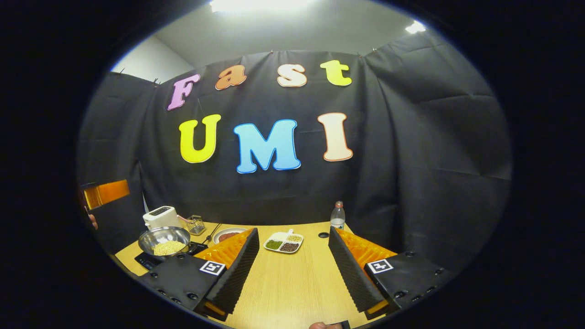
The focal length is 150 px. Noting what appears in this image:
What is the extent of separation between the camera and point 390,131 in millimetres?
687

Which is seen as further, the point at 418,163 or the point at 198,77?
the point at 198,77

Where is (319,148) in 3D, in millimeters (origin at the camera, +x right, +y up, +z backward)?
(143, 121, -779)

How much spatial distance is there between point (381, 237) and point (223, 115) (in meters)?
1.253

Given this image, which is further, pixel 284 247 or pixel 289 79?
pixel 289 79

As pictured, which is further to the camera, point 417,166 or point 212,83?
point 212,83

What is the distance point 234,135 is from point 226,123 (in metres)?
0.107

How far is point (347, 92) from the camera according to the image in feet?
2.509

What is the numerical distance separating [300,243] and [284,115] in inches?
28.86

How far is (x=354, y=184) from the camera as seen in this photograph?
78.9 cm

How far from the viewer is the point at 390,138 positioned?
68.5cm

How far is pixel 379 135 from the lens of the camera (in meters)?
0.722

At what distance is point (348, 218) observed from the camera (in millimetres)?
797

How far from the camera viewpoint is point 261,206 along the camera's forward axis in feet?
2.564

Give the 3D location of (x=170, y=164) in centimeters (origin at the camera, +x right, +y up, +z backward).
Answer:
(-83.2, 2.8, -73.6)

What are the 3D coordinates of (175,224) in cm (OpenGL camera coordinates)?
(-67.2, -36.3, -57.0)

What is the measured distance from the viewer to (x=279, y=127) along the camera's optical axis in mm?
766

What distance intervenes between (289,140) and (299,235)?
0.548 metres

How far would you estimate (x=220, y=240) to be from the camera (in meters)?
0.548

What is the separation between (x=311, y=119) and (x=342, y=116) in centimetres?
18.7

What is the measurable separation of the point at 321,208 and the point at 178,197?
0.949 meters
